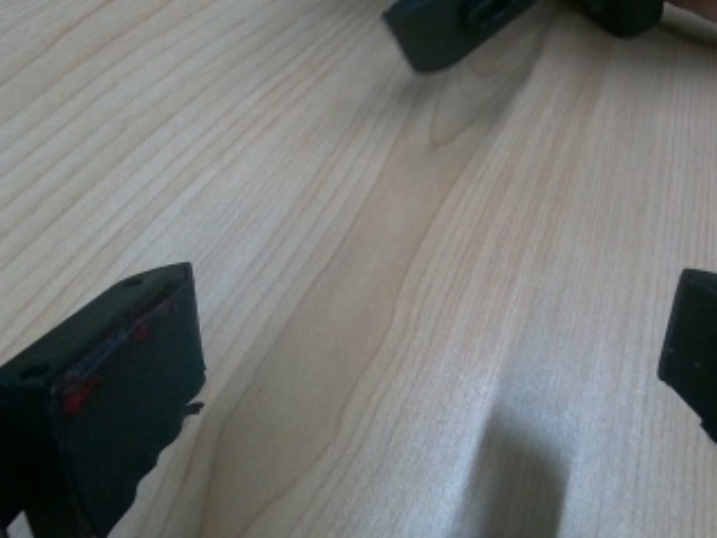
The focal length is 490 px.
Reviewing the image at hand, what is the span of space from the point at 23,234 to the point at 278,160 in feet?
0.227

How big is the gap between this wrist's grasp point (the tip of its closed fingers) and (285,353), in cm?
3.6

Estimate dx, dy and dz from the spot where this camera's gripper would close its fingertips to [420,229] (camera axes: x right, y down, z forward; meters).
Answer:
(0.002, -0.019, 0.031)

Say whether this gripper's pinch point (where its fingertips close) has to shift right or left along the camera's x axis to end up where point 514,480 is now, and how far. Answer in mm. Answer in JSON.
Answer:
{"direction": "right", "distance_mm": 19}

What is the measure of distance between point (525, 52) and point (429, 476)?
0.176 meters

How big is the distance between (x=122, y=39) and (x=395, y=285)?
0.130 metres

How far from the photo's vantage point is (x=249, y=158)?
0.492 ft

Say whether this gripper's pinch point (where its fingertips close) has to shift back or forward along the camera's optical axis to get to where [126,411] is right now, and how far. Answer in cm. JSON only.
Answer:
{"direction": "back", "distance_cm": 4.6}

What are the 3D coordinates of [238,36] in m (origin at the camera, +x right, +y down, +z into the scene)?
(-0.044, -0.085, 0.181)

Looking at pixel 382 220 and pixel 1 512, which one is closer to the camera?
pixel 1 512

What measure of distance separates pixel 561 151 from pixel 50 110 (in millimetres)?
166

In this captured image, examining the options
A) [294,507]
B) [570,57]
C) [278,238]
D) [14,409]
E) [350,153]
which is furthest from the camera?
[570,57]

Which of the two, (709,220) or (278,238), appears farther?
(709,220)

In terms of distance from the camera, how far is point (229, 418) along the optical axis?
4.24 inches

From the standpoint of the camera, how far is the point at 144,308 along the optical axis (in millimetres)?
71

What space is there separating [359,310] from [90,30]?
13.8 centimetres

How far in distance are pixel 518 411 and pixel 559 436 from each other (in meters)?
0.011

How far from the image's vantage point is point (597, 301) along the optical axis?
13.7cm

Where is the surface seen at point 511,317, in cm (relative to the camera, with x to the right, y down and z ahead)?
(4.2, 1.3, 13.1)

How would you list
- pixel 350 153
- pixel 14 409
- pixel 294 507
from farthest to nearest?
pixel 350 153
pixel 294 507
pixel 14 409

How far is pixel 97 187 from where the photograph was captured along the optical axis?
137 mm

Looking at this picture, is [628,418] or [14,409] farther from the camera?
[628,418]

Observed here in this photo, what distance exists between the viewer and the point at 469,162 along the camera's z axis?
0.530ft

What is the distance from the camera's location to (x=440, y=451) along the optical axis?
109mm

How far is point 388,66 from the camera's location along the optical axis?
184 mm

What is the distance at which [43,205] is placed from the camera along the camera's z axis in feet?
0.431

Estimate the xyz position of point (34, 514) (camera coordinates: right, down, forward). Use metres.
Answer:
(-0.038, 0.029, 0.059)
